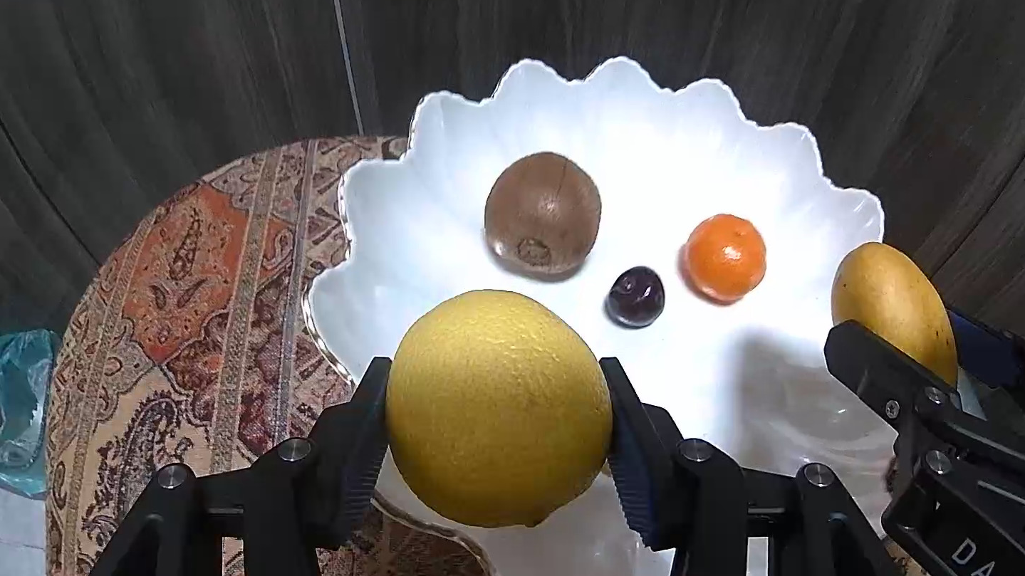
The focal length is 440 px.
In this image, the depth of the small brown fruit located at 544,206 is roughly 7.5 in.
The physical width of the small brown fruit located at 544,206 comes out to 2.1 in.
From the lens, the white scalloped bowl located at 742,379 is about 7.4 in away.
